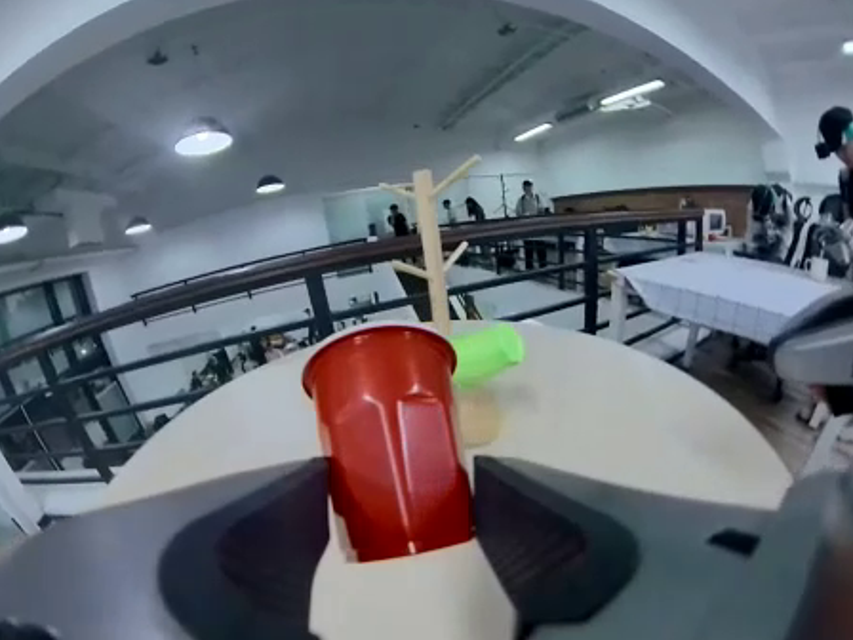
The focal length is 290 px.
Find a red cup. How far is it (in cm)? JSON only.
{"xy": [391, 437], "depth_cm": 9.2}
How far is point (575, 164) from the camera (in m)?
5.672
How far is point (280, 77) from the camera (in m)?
2.882
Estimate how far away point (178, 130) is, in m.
3.127
